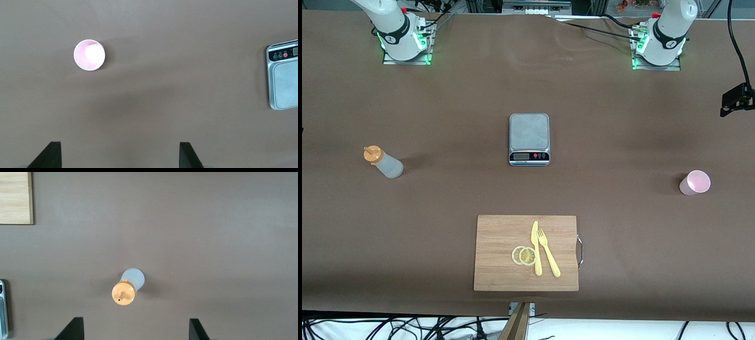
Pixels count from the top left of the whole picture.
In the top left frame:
Q1. I need the width of the pink cup @ x=89, y=55. (in centimetres) Tell me briefly.
A1. To grasp the pink cup @ x=89, y=55, the gripper must open about 8.5 centimetres.

Q2. What distance separates the pink cup @ x=89, y=55 from the camera (centimetres)? Tell me briefly.
A2. The depth of the pink cup @ x=89, y=55 is 56.4 centimetres.

